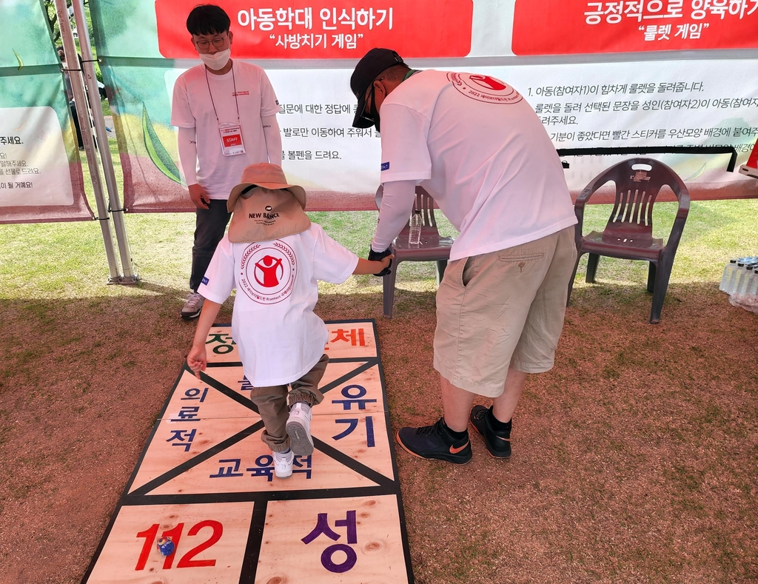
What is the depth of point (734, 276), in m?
4.051
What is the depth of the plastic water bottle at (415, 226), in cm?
385.9
